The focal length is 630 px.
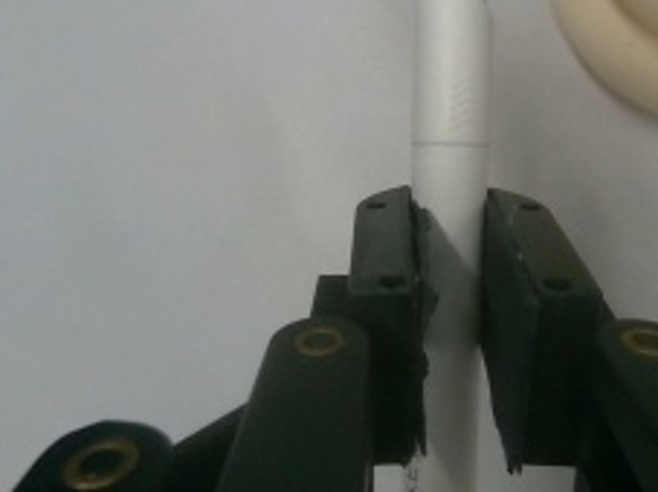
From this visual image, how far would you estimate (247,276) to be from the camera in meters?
0.182

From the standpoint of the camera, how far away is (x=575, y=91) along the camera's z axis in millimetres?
181

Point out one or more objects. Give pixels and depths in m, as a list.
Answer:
- slim white plastic pen (450,82): 0.083 m

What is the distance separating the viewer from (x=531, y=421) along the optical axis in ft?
0.247

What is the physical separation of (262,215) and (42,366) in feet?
0.241

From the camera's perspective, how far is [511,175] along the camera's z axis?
0.586 ft

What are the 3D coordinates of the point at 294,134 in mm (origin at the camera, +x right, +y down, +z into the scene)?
(-10, -34, 189)

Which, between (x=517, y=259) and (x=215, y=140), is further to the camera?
(x=215, y=140)

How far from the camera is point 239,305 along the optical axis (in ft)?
0.593

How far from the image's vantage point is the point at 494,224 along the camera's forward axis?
0.089m

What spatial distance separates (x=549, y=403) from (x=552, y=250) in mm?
19

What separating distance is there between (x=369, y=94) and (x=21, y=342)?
0.402 feet

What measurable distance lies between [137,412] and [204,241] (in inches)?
1.95

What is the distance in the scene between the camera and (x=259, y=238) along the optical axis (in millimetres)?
184

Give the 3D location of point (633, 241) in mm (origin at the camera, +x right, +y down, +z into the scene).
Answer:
(85, -1, 170)

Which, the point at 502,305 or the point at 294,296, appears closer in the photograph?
the point at 502,305

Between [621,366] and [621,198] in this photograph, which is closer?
[621,366]

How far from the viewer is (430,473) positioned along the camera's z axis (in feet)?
0.311
